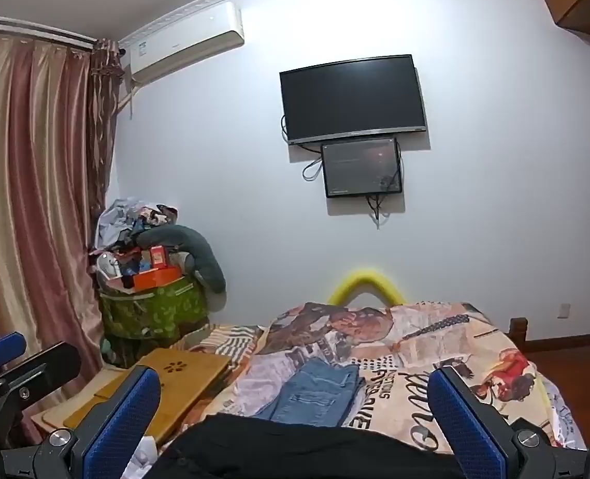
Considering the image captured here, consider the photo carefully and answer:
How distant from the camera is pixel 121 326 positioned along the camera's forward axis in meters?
1.670

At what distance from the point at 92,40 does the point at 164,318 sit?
6.999ft

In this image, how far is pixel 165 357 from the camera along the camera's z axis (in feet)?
3.291

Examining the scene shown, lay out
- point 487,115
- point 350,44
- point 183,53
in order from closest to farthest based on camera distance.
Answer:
1. point 487,115
2. point 350,44
3. point 183,53

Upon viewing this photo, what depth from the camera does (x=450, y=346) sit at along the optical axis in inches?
28.94

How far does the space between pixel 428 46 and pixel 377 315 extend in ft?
4.873

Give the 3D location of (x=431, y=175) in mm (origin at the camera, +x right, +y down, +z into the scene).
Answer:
(699, -349, 1536)

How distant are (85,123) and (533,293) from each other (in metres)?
3.029

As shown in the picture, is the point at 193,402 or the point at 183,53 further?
the point at 183,53

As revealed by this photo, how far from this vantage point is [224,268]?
1934mm

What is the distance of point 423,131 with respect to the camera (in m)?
1.516

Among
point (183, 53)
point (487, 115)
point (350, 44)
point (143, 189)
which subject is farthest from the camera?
point (143, 189)

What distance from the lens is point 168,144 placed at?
6.380ft

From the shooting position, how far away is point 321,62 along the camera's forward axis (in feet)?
5.278

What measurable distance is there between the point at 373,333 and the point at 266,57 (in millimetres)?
1631

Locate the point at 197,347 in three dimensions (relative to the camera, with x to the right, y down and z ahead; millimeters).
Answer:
(-377, 408, 1142)

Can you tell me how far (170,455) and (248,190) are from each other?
1.527m

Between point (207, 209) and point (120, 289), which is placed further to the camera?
point (207, 209)

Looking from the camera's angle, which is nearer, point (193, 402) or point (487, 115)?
point (193, 402)

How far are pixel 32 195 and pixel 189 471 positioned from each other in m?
1.741

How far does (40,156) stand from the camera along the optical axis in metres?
1.436

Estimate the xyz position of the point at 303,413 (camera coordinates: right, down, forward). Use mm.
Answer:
(19, 379, 629)

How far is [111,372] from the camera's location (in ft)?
3.827
